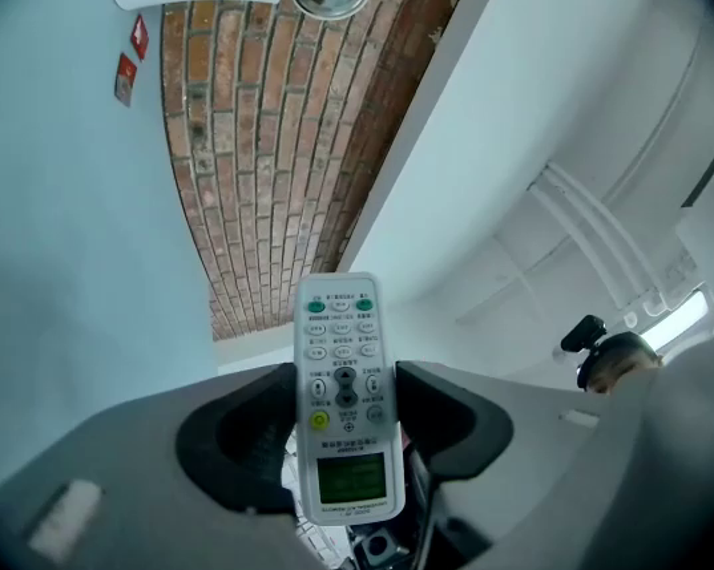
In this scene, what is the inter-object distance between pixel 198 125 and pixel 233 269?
2.025ft

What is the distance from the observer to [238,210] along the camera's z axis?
57.8cm

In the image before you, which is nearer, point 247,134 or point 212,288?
point 247,134

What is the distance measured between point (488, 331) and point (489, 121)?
94.65 inches

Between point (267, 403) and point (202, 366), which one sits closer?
point (267, 403)

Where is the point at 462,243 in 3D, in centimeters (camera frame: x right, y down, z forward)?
(86.7, -32.5, 152.8)

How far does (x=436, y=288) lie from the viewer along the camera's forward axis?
2.584 m

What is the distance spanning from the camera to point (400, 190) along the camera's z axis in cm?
66.6

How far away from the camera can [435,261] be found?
5.182 ft

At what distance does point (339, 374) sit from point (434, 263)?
1676 mm

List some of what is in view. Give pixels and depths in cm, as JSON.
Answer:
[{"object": "white remote control", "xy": [345, 388], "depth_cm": 8.6}]

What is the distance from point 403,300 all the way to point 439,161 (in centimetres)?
176.5

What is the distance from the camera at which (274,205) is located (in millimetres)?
633

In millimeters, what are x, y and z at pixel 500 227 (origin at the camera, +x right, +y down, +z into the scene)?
(1443, -539, 1724)

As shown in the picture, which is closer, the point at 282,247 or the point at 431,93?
the point at 431,93

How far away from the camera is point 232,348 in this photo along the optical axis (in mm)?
1370

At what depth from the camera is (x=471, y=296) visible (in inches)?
92.77

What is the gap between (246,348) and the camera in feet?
4.668
